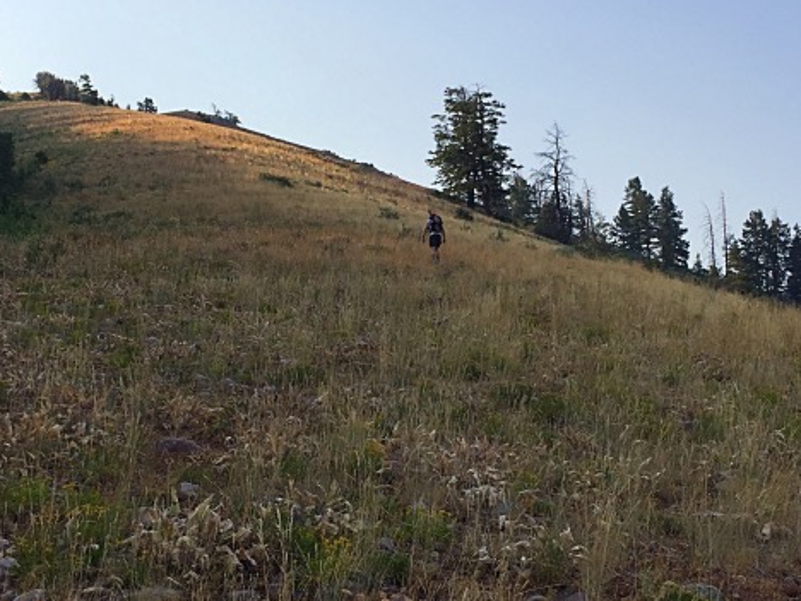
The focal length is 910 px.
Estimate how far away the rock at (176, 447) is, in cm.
658.2
